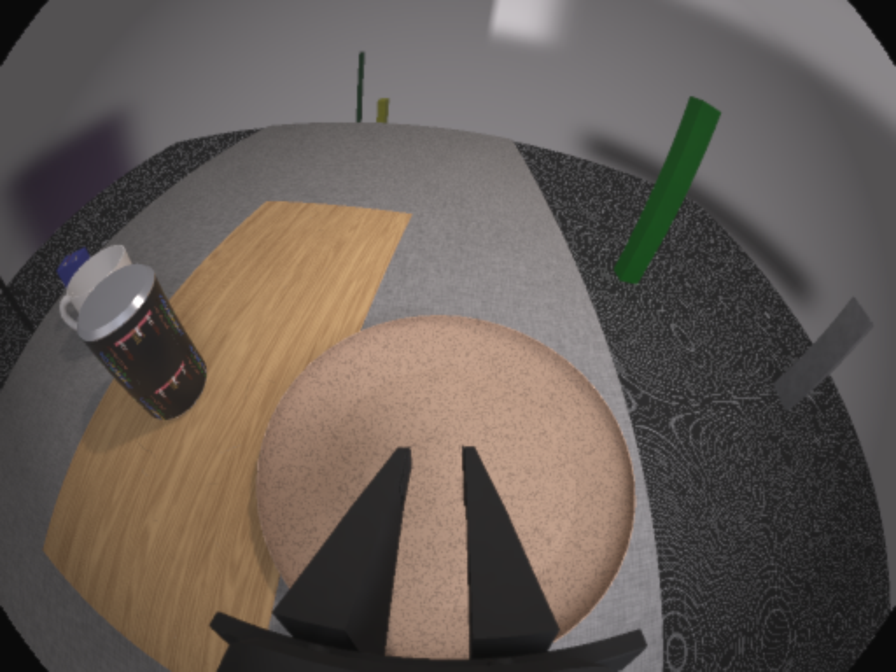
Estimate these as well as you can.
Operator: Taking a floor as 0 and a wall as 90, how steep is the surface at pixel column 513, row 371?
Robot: 21 deg
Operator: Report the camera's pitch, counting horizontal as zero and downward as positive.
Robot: 48 deg
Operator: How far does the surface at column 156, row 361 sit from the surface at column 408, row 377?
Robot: 195mm
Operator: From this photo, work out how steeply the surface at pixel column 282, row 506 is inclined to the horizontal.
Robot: 32 deg
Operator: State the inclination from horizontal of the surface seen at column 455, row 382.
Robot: 0 deg
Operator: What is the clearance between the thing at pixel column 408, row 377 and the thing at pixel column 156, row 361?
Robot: 86mm
